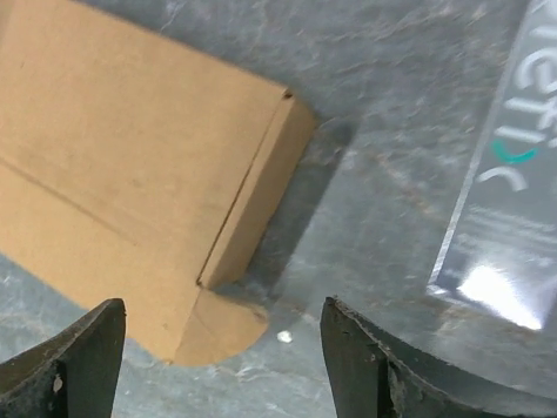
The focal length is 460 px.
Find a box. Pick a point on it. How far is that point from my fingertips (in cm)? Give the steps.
Where the fingertips would meet: at (221, 310), depth: about 14.9 cm
Box: at (116, 159), depth: about 21.8 cm
Forward = object depth - fingertip depth = 21.8 - 14.9 = 6.9 cm
Right of the fingertips: about -5.1 cm
Down from the fingertips: about -6.4 cm
Distance = sqrt(forward^2 + right^2 + down^2) = sqrt(6.9^2 + (-5.1)^2 + (-6.4)^2) = 10.7 cm
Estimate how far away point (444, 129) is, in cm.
21.4
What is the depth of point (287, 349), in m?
0.248
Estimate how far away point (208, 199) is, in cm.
20.2
